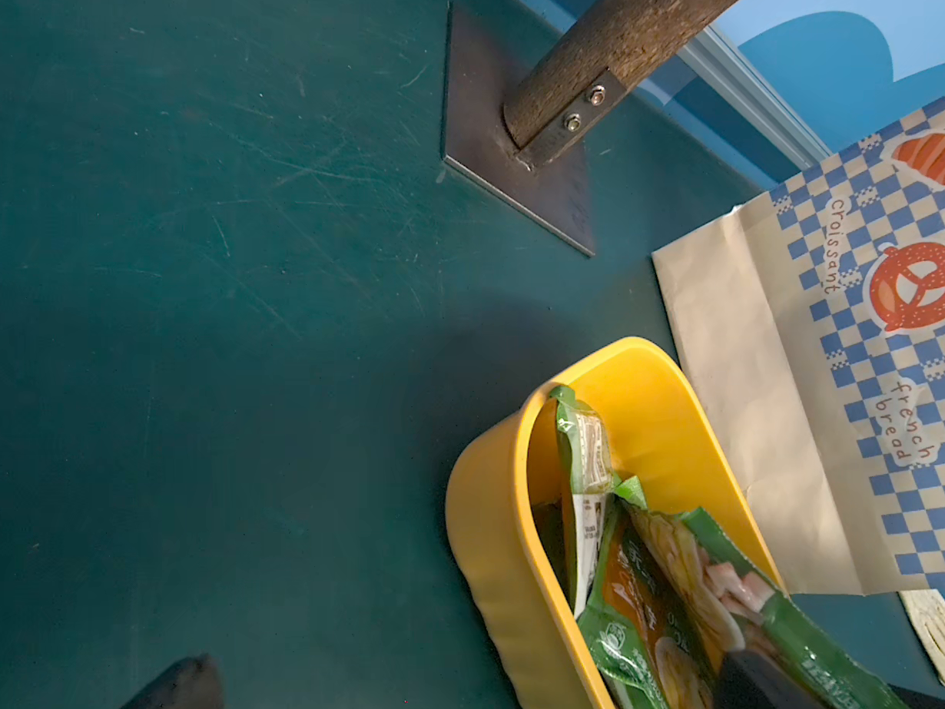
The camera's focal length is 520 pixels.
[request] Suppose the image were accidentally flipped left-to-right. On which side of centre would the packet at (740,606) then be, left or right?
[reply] left
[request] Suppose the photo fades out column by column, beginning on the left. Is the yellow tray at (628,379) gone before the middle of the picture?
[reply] no
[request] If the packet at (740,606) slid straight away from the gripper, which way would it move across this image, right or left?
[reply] right
